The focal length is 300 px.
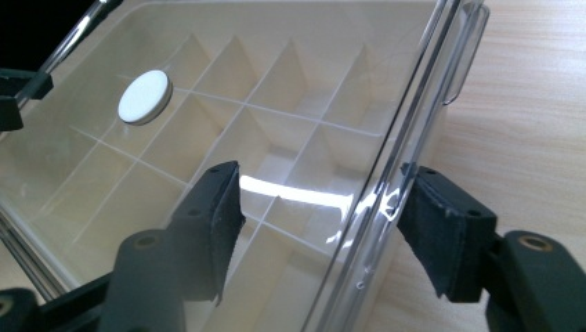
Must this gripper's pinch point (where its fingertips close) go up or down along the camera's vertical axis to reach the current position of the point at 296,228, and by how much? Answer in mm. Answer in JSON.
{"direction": "down", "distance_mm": 31}

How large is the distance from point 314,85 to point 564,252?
19.7cm

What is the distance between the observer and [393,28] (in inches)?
6.56

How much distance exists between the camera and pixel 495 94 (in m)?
0.192

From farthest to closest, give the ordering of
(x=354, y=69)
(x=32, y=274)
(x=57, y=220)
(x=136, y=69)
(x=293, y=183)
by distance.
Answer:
(x=136, y=69) > (x=57, y=220) > (x=354, y=69) > (x=293, y=183) > (x=32, y=274)

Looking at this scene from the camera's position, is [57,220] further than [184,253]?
Yes

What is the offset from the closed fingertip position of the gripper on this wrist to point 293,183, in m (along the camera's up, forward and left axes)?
(-0.003, 0.052, 0.008)

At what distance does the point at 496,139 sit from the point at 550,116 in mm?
31

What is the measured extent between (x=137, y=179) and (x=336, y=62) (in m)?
0.159

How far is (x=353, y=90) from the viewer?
190 millimetres

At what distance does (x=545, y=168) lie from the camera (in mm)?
161

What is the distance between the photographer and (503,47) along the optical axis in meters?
0.208

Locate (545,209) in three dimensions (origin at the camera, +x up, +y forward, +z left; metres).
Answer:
(-0.022, 0.151, -0.128)

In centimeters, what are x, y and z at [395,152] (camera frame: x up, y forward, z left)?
(0.4, 8.4, -2.9)

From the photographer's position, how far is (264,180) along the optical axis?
216 millimetres

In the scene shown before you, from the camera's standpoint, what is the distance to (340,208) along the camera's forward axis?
18.8 centimetres

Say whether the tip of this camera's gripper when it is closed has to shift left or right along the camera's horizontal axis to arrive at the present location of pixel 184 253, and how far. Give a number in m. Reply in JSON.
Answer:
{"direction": "left", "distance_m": 0.033}

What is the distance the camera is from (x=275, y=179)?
0.704 feet

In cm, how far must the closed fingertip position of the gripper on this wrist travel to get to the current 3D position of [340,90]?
8.6

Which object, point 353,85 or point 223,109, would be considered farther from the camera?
point 223,109

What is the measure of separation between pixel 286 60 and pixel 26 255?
0.591 feet

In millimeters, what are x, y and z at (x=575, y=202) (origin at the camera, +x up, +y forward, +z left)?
(-18, 148, -141)

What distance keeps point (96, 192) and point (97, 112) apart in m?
0.077

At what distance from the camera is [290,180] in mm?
161

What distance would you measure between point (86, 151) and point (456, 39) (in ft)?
0.911

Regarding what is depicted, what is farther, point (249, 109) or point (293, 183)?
point (249, 109)

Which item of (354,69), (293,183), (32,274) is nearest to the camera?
(32,274)
